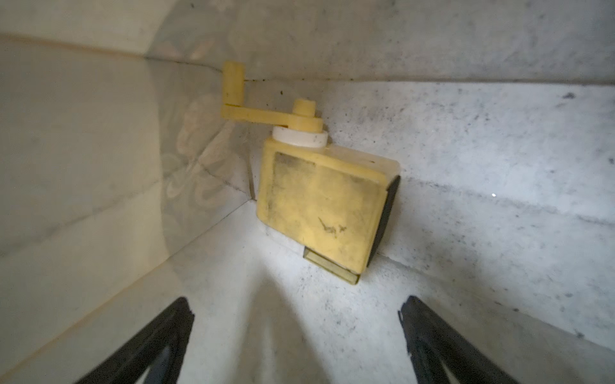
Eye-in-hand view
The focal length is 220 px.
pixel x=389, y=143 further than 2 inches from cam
yes
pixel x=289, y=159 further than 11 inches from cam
no
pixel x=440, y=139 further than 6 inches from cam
no
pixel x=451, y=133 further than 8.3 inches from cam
no
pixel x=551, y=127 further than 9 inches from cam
no
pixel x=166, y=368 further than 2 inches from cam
yes
